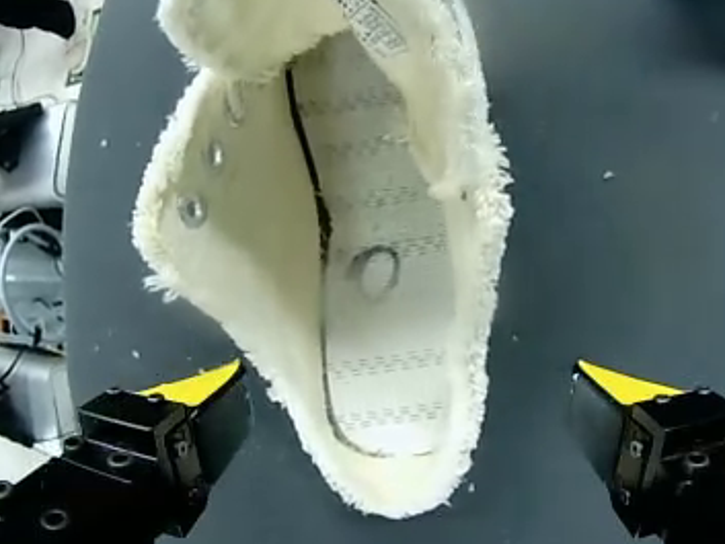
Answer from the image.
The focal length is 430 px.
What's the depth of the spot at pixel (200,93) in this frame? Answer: 0.112 meters
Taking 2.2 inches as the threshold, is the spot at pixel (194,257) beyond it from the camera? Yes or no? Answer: Yes
